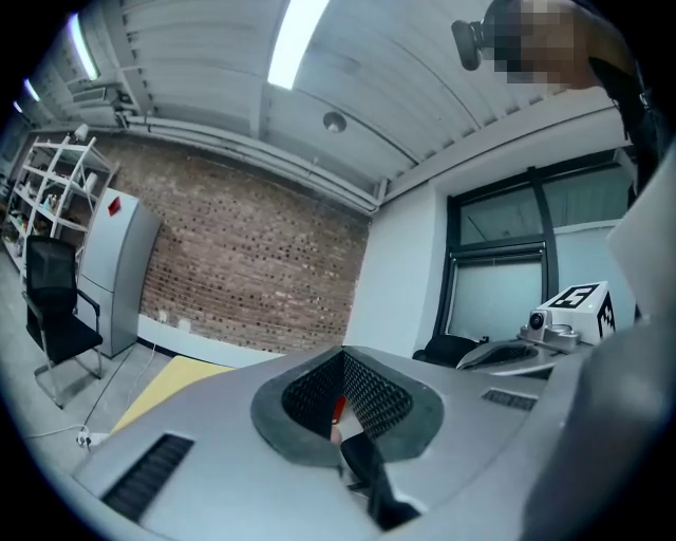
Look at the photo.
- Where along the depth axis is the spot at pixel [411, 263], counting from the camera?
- Approx. 1468 millimeters
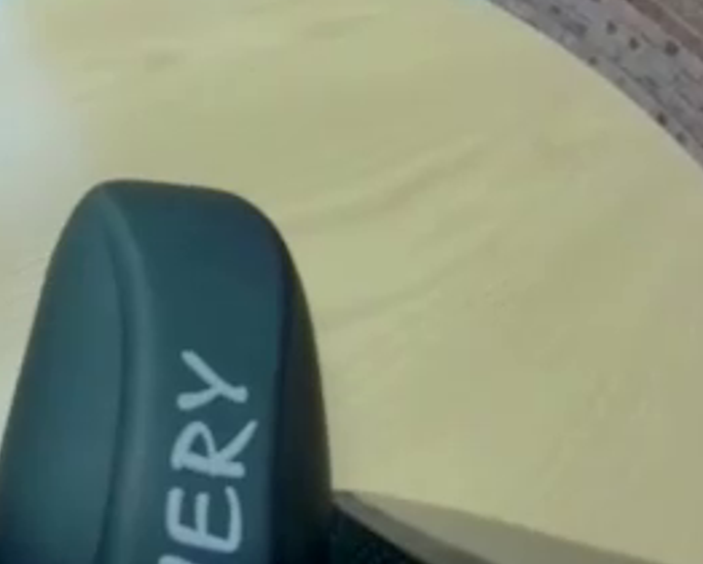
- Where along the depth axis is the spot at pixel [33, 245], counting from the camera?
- Approx. 113 millimeters
